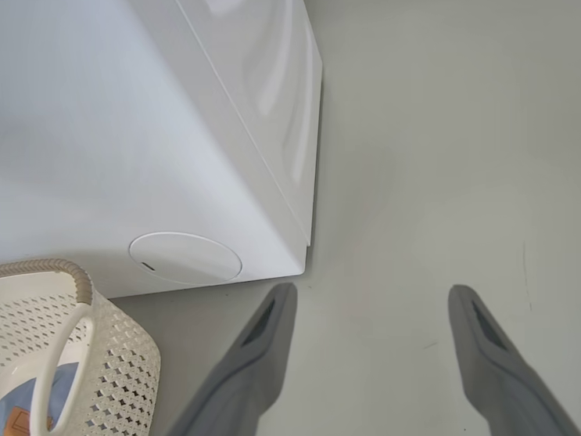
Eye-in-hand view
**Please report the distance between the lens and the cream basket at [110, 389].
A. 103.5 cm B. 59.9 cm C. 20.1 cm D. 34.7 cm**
D

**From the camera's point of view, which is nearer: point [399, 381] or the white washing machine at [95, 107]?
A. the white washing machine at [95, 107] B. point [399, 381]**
A

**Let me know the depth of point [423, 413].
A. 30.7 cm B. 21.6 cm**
A

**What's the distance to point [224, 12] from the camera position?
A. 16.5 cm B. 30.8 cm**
B

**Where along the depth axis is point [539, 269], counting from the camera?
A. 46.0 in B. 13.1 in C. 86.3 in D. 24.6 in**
B

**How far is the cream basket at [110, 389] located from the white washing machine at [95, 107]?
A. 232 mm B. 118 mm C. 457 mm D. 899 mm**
A

